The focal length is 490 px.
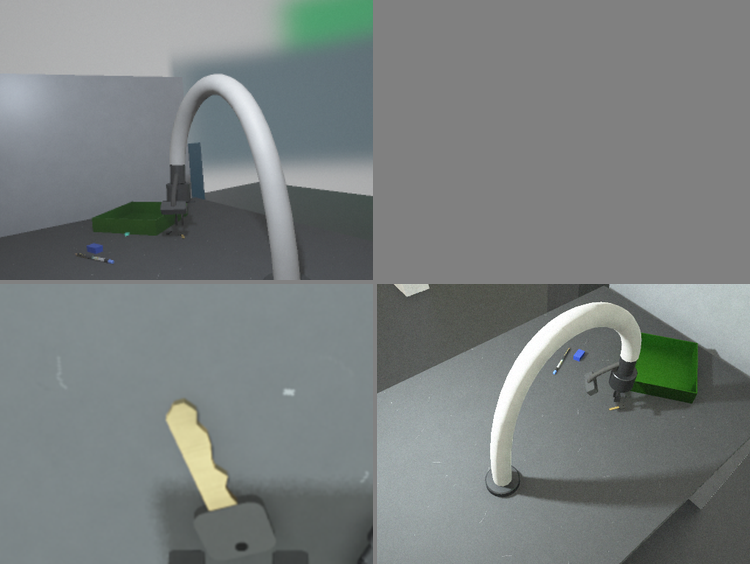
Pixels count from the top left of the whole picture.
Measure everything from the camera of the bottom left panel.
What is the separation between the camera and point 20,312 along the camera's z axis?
106 millimetres

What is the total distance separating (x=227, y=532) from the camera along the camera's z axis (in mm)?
135

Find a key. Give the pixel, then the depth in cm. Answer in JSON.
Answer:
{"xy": [221, 507], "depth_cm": 13.0}

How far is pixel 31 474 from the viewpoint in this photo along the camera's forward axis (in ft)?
0.428

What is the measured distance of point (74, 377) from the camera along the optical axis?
0.114 meters
